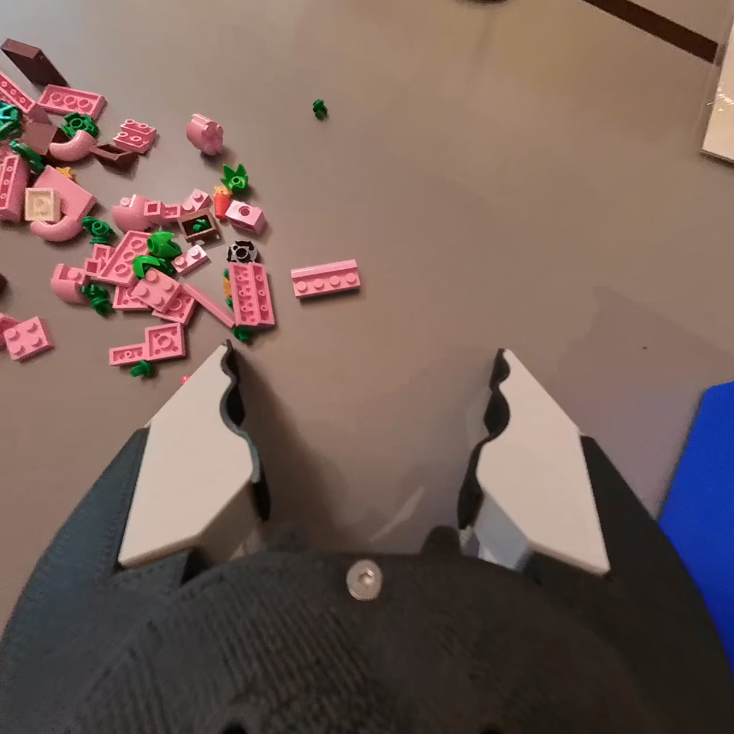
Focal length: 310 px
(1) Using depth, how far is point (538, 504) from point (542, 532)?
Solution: 0.006 m
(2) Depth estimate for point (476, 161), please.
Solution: 0.177 m
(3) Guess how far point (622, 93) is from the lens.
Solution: 0.191 m
